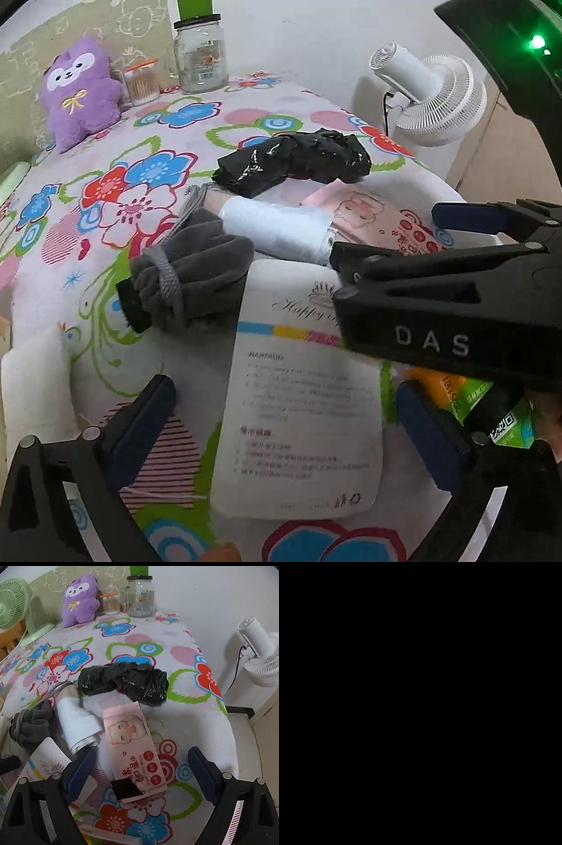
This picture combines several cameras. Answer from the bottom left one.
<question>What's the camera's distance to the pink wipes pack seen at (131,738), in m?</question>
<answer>0.115 m</answer>
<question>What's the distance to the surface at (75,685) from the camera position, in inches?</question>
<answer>6.5 in</answer>
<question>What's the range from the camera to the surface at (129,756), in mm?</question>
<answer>106 mm</answer>
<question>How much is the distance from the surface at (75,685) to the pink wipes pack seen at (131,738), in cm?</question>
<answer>11.0 cm</answer>
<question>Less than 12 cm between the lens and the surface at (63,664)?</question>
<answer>no</answer>
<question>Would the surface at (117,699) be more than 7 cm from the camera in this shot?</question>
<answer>yes</answer>
